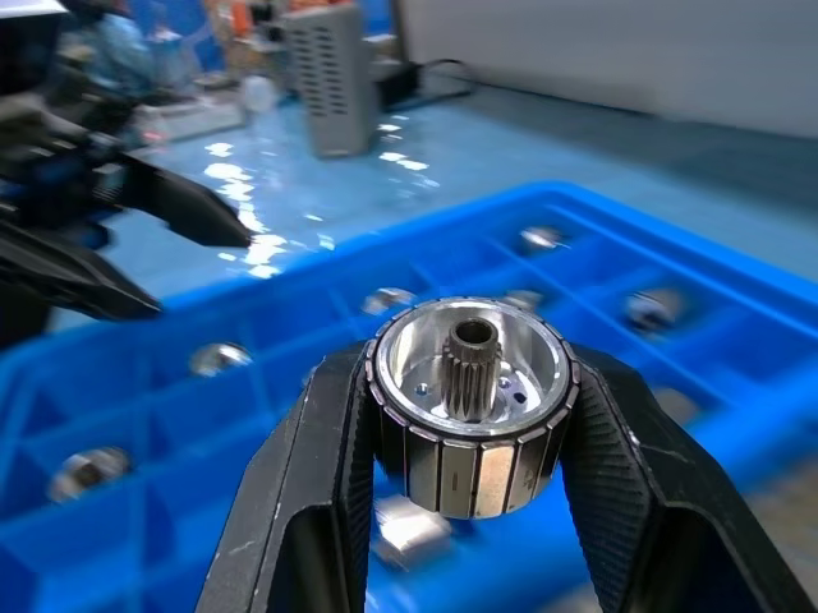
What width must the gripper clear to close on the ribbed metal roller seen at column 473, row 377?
Roughly 3.1 cm.
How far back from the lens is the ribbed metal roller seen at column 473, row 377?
Roughly 8.1 cm.
